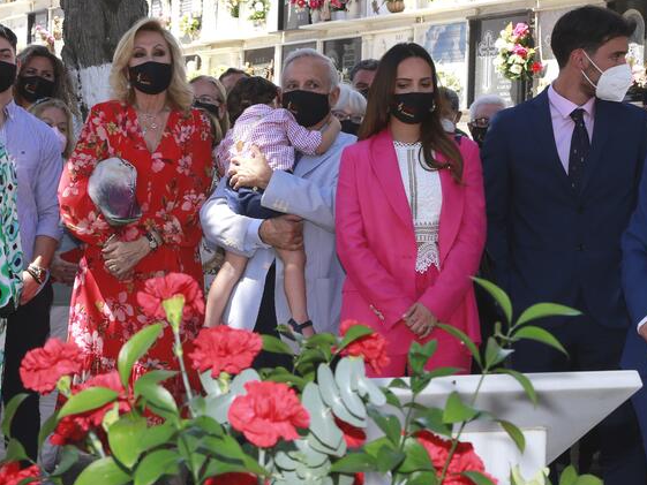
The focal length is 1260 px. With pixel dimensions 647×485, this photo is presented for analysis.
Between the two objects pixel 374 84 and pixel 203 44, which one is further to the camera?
pixel 203 44

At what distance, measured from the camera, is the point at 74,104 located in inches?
277

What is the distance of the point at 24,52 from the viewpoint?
6.30 meters

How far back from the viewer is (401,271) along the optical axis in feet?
14.0

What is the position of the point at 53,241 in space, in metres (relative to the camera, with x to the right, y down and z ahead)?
(-1.13, 0.00, 5.27)

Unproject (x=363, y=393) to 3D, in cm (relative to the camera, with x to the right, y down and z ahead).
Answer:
(5, 18, 154)

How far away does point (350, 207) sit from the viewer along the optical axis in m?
4.34

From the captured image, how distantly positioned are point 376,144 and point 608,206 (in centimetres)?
82

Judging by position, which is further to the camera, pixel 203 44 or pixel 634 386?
pixel 203 44

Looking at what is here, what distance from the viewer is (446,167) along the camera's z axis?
4353 millimetres

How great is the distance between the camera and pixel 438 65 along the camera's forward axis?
16.4 meters

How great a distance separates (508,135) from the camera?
4408mm

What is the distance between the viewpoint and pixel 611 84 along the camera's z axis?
4288mm

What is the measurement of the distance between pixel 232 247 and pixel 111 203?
18.6 inches

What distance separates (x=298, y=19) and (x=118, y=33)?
12224mm

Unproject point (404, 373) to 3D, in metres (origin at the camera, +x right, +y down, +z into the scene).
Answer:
(0.27, 0.43, 4.18)

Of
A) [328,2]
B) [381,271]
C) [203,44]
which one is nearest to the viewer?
[381,271]

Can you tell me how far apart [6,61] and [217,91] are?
1.33 metres

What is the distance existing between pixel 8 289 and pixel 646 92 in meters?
5.07

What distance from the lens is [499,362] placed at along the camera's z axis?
1.62 m

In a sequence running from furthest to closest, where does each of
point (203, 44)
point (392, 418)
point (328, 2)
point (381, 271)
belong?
1. point (203, 44)
2. point (328, 2)
3. point (381, 271)
4. point (392, 418)

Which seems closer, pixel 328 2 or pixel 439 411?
pixel 439 411

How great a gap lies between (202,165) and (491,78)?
1097cm
